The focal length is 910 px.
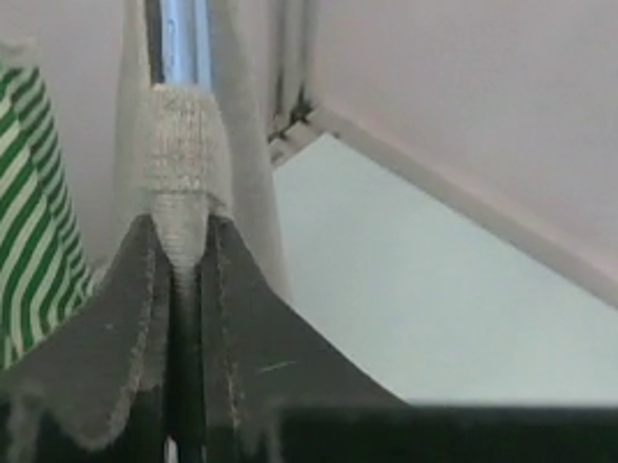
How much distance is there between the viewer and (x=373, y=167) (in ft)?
2.593

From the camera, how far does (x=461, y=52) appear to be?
2.304 feet

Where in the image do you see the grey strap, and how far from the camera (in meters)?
(179, 153), 0.124 meters

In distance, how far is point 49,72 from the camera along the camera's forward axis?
61.0 centimetres

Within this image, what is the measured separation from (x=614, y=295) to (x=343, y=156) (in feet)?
0.792

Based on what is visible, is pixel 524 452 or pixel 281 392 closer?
pixel 524 452

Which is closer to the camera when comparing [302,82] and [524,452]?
[524,452]

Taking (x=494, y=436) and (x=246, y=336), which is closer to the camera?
(x=494, y=436)

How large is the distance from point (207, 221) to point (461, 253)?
61.8 centimetres

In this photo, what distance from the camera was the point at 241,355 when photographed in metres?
0.091

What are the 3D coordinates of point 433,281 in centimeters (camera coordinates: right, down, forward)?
(9.2, 3.6, 71.2)

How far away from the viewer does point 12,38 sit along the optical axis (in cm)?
56.7

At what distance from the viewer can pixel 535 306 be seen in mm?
701

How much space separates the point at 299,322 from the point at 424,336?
585mm

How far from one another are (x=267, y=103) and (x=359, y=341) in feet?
0.886

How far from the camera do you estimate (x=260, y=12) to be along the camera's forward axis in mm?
762

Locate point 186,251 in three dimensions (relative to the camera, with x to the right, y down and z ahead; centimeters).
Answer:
(-1.7, 0.3, 12.4)

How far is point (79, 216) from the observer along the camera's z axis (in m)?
0.720
